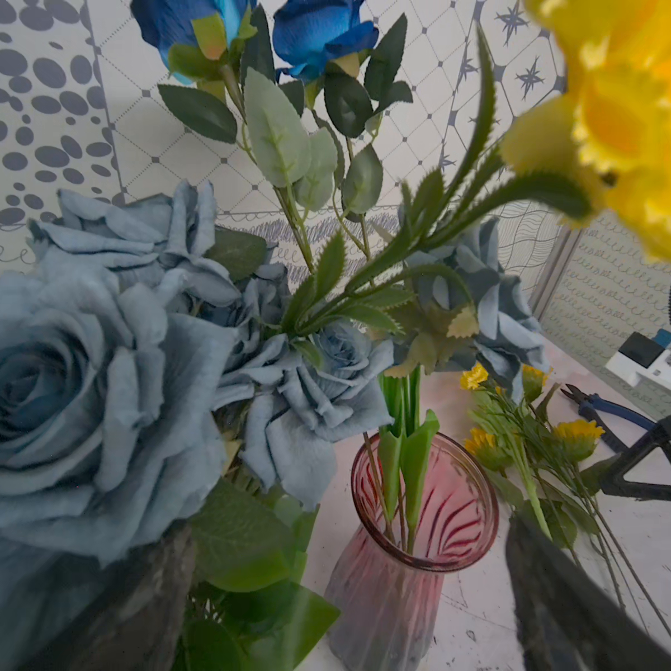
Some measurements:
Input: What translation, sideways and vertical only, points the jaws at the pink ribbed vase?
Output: Right: 0.025 meters, down: 0.194 meters
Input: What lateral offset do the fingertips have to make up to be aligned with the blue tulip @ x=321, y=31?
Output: Left: 0.017 meters
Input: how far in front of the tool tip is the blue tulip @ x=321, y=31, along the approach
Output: 0.209 meters
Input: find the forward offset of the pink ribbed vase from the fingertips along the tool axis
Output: 0.103 meters
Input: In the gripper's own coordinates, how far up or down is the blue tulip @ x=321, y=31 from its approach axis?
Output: Up: 0.133 meters
